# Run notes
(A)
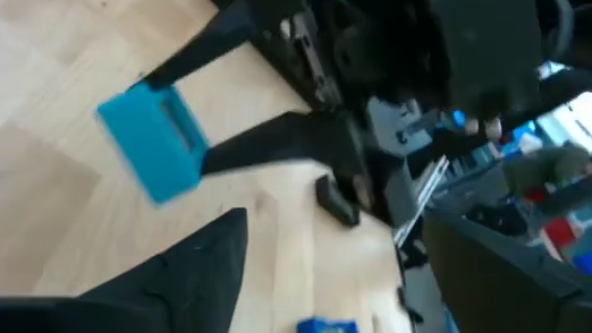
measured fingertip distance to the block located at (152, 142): 7 cm
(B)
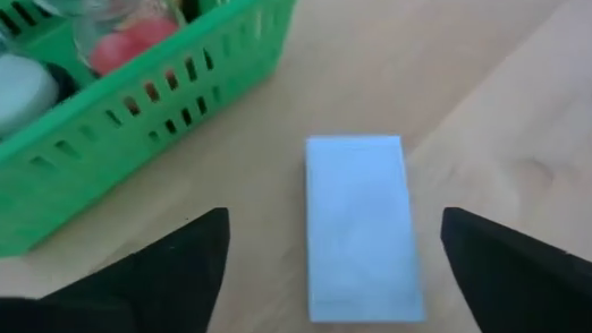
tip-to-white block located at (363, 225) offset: right: 1 cm / down: 0 cm / forward: 0 cm
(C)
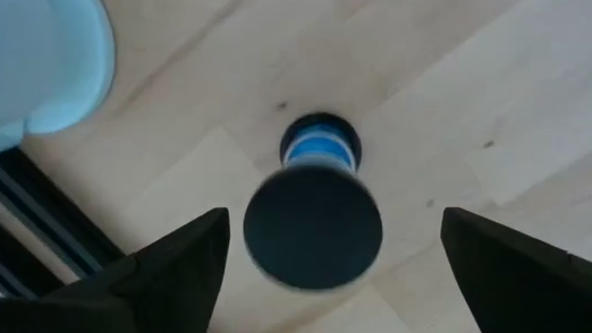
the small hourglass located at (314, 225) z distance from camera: 12 cm
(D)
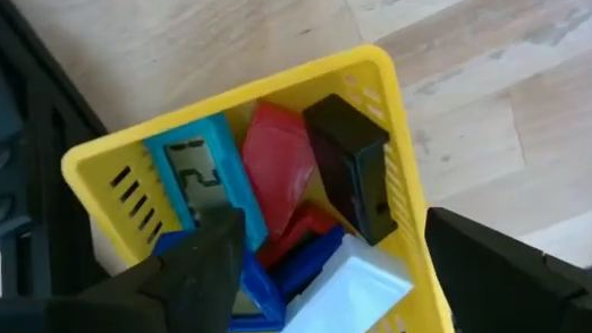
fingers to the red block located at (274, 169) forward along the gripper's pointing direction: 5 cm
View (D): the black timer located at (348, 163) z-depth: 13 cm
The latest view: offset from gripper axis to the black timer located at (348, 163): right: 1 cm / up: 1 cm
